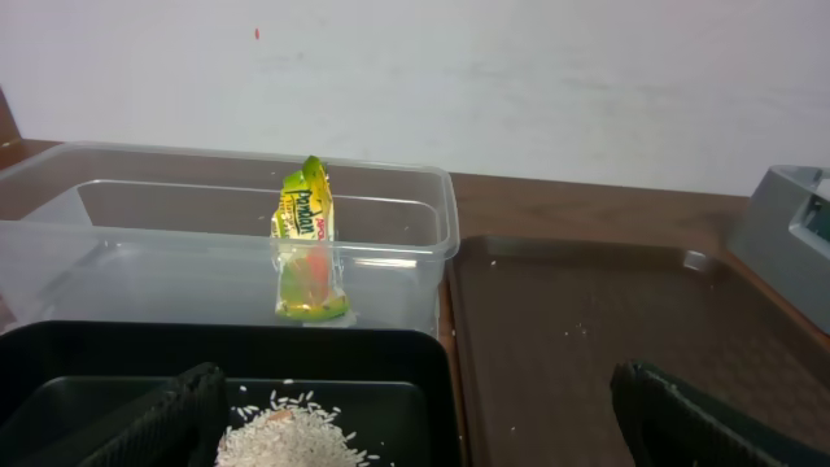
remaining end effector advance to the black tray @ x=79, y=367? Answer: approx. 13.6cm
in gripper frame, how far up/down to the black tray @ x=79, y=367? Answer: down by 12.7cm
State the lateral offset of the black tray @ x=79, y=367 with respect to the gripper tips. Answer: left by 22.2cm
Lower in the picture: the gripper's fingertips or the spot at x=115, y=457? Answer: the spot at x=115, y=457
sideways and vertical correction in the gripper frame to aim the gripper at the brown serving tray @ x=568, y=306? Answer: right by 13.4cm, down by 14.9cm
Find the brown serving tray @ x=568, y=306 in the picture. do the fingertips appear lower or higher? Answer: lower
